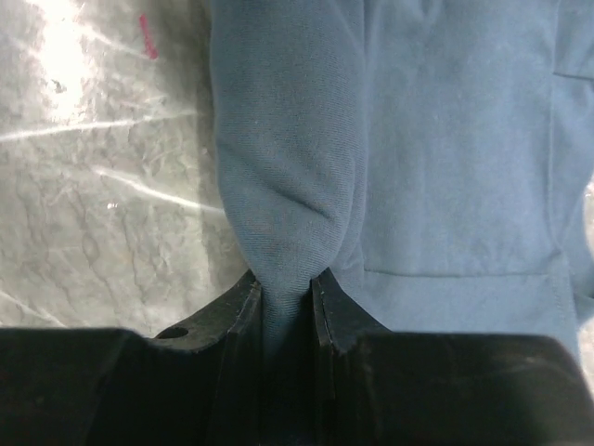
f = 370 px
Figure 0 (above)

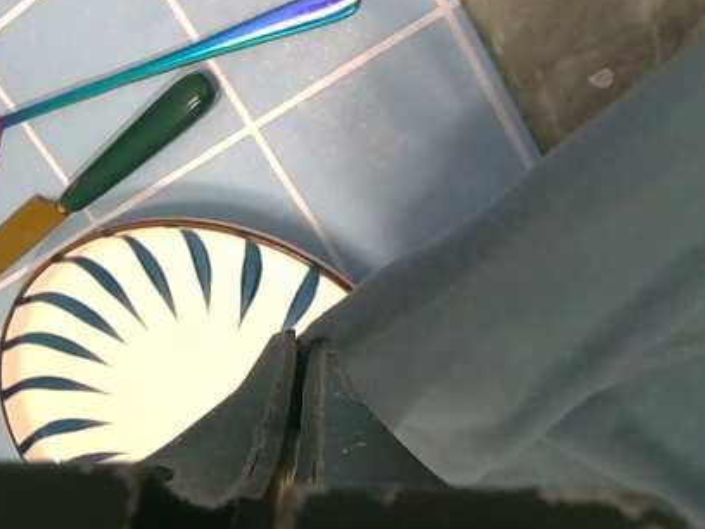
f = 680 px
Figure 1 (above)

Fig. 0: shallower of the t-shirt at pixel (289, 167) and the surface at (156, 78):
t-shirt at pixel (289, 167)
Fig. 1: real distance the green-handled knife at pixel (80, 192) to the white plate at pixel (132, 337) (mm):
67
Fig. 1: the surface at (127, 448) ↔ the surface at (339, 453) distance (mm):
267
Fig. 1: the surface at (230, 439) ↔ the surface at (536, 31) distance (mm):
185
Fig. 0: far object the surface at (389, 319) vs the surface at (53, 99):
surface at (389, 319)
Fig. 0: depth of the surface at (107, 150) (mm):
145
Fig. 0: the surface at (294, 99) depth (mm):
120
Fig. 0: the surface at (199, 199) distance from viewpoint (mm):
159
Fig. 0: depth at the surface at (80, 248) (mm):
147
